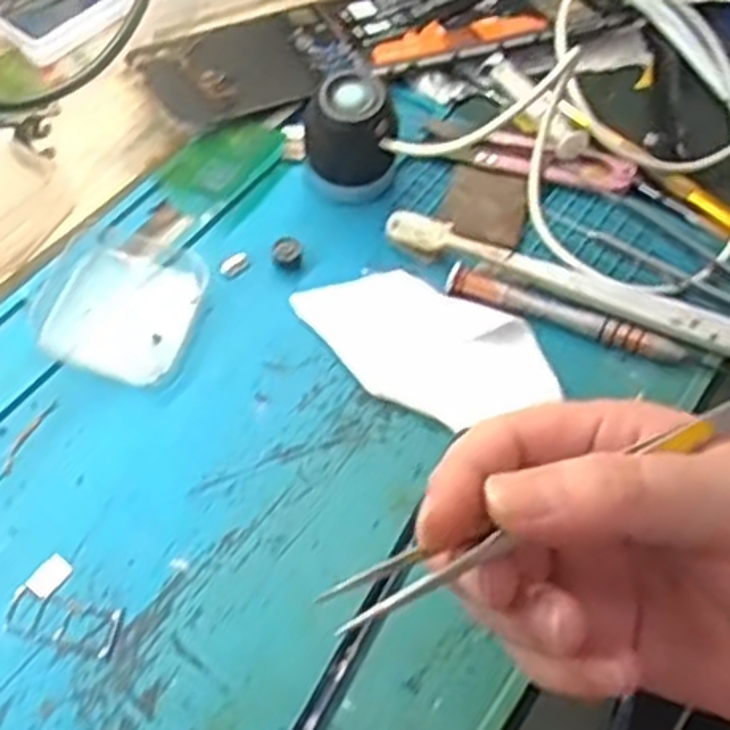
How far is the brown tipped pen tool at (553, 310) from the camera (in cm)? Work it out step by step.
Edge pixels: (449, 275), (690, 356)
Real span across the view ≈ 10.3 cm
Span in the image = √((690 - 449)² + (356 - 275)²) = 254 px
Focal length ≈ 920 px
Distance from the camera = focal length · real span / span in the image = 920 · 10.3 / 254 = 37.3 cm
